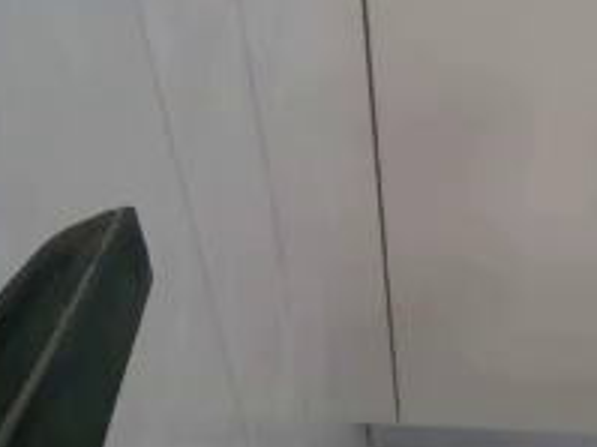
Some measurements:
Question: Between the surface at (595, 100) and the surface at (58, 94), what's closest to the camera? Answer in JSON.
Answer: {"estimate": "surface at (58, 94)"}

Question: ok so the surface at (262, 325) and the surface at (571, 259), which one is further away from the camera in this shot
Answer in JSON.
Answer: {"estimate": "surface at (571, 259)"}

Question: Does the camera see the surface at (199, 346) at a greater distance than the surface at (580, 184)? Answer in JSON.
Answer: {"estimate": false}

Question: distance from camera to the surface at (94, 10)? Answer in m. Answer in JSON.
Answer: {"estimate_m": 0.267}

Question: need distance the surface at (262, 325) to the surface at (199, 346)
Answer in m. Answer in JSON.
Answer: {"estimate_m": 0.087}

Question: Calculate the distance from the surface at (571, 259) to the surface at (580, 184). Answer in m. Answer in JSON.
Answer: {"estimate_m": 0.062}

